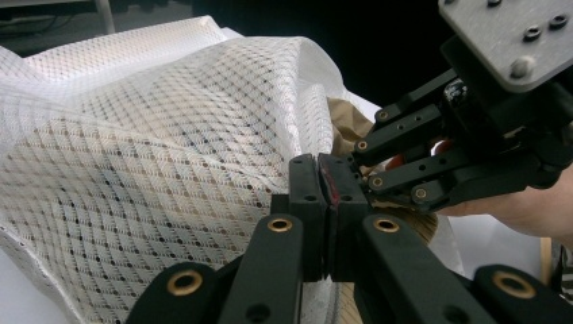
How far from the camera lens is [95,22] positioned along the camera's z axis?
1.591 meters

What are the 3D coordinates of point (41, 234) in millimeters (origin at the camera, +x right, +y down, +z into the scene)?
(-134, 39, 159)

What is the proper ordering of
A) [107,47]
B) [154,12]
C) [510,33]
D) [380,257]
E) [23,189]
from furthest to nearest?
1. [154,12]
2. [107,47]
3. [23,189]
4. [510,33]
5. [380,257]

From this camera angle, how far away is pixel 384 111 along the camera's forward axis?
0.185 meters

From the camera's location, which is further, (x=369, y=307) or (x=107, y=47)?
(x=107, y=47)

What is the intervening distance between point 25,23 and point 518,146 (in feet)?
6.674

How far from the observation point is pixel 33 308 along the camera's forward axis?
16.9 centimetres

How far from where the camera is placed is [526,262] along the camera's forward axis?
273mm

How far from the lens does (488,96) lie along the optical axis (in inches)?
5.25

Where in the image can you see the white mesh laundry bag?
(156, 168)

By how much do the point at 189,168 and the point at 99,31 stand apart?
6.030ft

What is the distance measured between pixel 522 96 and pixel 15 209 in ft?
0.850

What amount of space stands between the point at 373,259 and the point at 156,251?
11.4cm

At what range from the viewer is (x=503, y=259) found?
10.66 inches

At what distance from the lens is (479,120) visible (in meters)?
0.144

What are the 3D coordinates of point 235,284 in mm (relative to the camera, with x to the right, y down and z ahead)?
(-10, 23, 55)

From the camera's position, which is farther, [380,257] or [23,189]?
[23,189]

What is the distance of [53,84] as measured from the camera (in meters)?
0.302
